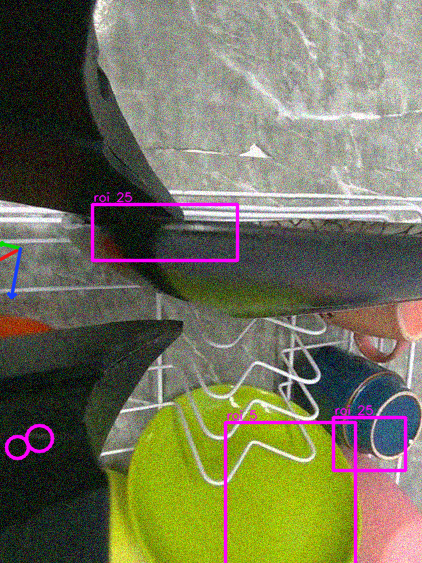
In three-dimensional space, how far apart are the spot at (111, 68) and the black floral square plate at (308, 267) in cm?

21.4 cm

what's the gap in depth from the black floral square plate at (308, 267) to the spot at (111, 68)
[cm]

13.6 cm

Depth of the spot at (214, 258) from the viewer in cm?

12.2 cm

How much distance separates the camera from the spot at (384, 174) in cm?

34.9 cm

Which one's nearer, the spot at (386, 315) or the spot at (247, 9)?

the spot at (386, 315)

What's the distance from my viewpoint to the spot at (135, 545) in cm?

24.4 cm

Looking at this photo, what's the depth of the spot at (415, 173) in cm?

36.1 cm

